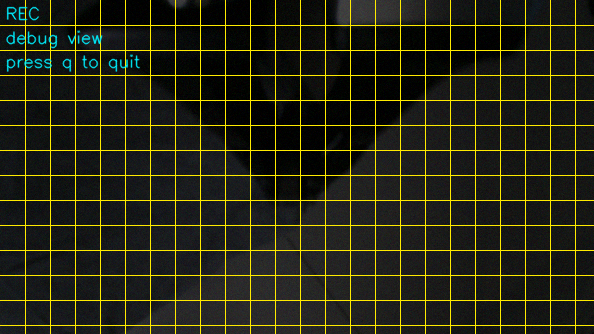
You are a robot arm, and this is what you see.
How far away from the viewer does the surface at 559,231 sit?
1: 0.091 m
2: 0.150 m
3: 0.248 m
3

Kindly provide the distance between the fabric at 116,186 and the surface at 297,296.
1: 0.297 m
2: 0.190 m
2

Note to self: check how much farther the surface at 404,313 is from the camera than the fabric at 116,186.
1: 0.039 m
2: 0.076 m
1

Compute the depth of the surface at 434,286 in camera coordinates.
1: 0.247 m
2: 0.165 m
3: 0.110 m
1

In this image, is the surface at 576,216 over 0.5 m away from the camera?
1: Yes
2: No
2

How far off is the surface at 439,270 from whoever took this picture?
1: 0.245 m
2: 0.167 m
1

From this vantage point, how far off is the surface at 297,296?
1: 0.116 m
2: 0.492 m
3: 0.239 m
3

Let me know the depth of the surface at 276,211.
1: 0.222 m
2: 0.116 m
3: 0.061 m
1

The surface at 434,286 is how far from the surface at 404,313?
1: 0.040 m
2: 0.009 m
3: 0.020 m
1

